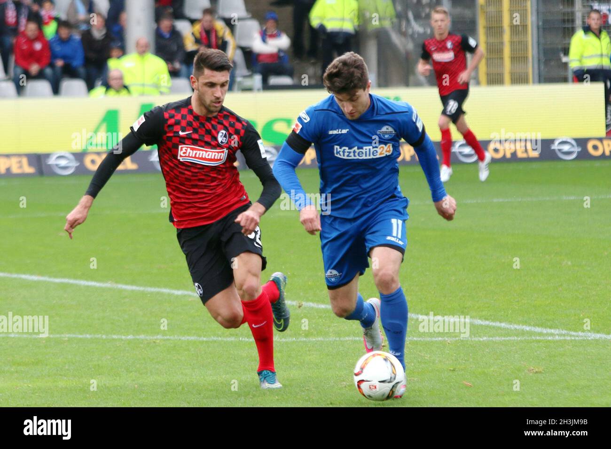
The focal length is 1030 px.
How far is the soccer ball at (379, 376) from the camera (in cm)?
539.8
